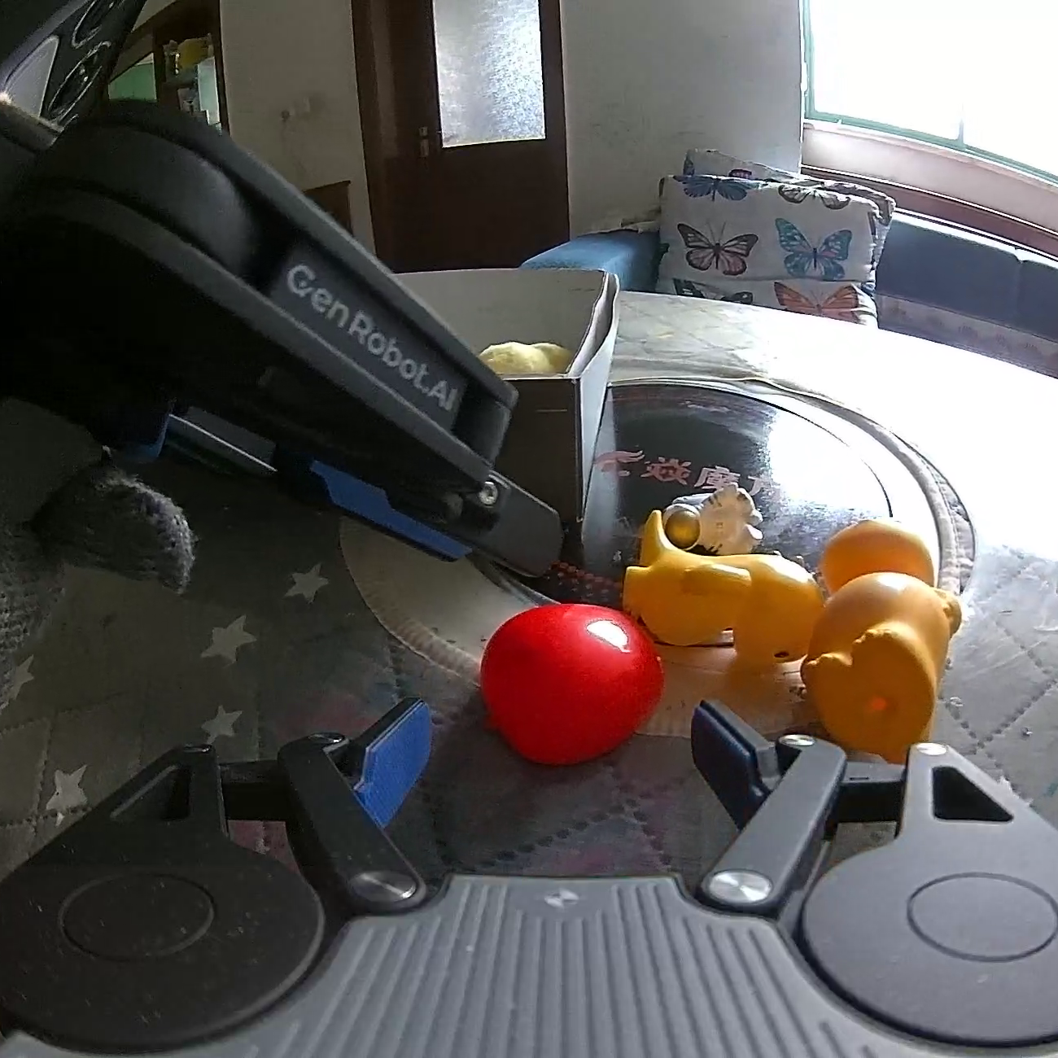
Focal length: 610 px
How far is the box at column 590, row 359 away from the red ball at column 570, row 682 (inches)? Approx. 5.6 inches.
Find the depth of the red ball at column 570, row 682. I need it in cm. Approx. 17.1 centimetres.
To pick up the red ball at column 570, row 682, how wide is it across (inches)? Approx. 2.2 inches.
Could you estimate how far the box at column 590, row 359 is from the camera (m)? Approx. 0.245 metres.
